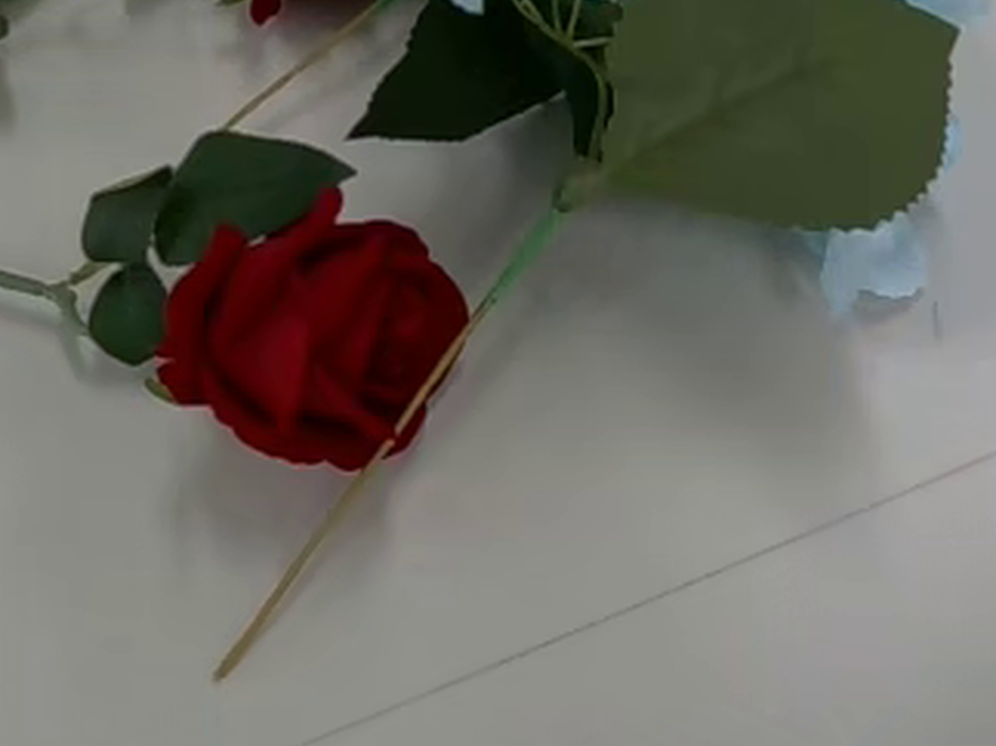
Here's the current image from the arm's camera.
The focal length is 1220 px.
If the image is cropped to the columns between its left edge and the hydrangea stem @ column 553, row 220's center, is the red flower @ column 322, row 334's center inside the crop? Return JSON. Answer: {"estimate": "yes"}
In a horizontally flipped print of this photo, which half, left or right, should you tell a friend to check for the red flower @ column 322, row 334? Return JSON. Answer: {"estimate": "right"}
